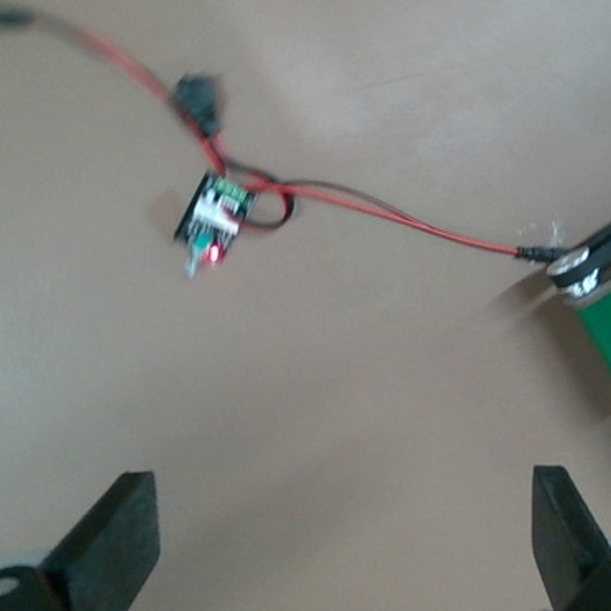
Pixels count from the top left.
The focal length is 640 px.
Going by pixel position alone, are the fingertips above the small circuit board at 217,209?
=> No.
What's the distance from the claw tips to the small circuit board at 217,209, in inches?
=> 10.9 inches, roughly.
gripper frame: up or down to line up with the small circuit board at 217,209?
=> Go up.
